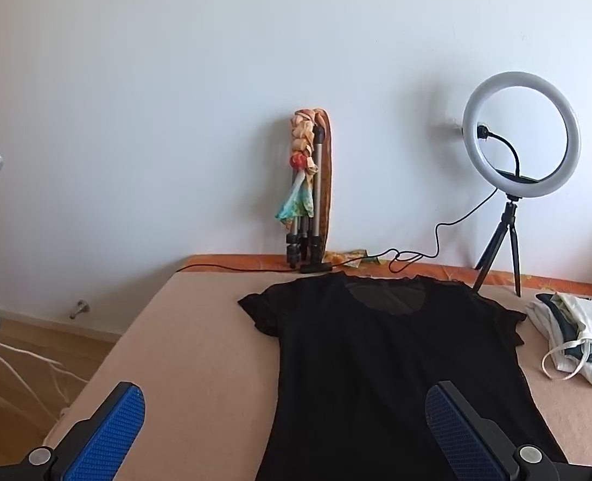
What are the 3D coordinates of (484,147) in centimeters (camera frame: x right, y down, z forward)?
(41.5, -21.9, 63.9)

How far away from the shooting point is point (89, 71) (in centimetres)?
65.3

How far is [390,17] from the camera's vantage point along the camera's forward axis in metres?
0.562

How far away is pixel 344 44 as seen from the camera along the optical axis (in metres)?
0.600

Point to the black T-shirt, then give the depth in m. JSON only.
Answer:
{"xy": [379, 388], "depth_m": 0.397}

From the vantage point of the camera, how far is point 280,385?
0.407 metres

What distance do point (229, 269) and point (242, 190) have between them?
0.600 ft

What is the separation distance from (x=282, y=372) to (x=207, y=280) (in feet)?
1.080

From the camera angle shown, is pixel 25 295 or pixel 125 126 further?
pixel 25 295

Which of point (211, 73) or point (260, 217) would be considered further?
point (260, 217)

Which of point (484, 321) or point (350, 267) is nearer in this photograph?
point (484, 321)

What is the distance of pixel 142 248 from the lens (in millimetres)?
847

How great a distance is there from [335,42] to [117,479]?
806 millimetres

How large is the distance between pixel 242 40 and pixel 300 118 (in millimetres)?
223

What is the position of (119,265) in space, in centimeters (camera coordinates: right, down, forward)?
(-51.6, 6.1, 87.9)

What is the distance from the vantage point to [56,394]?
0.749m

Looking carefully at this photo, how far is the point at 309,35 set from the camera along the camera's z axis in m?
0.599

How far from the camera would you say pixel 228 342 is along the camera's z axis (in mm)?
503
